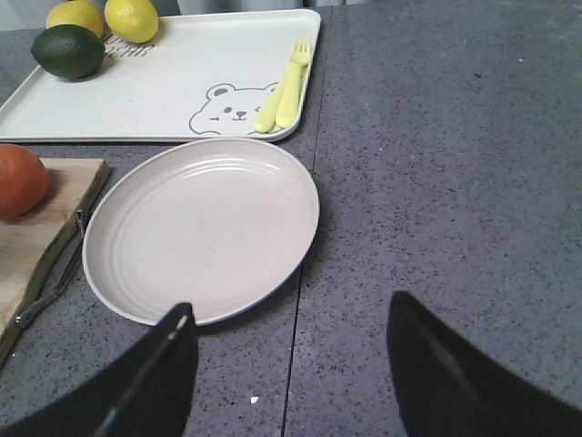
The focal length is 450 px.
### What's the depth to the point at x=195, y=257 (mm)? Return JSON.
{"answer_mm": 378}

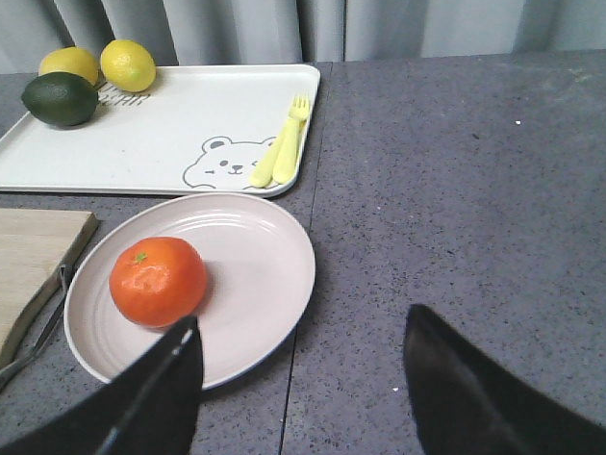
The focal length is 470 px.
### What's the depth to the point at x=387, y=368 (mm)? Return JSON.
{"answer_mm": 337}

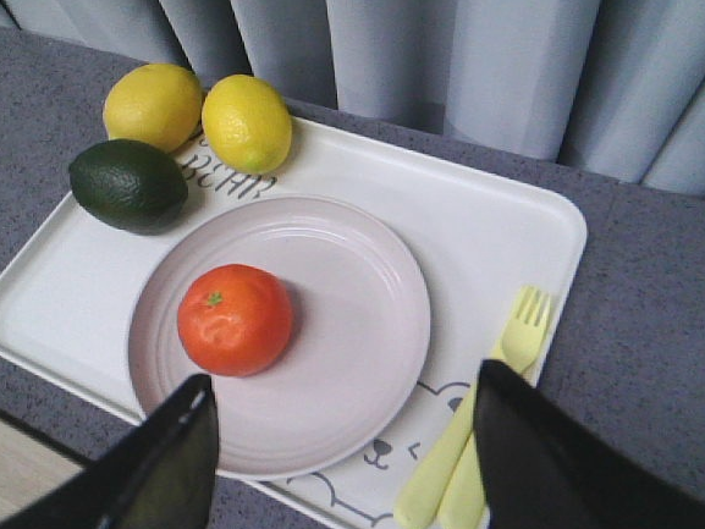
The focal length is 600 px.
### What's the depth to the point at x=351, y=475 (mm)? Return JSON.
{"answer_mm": 360}

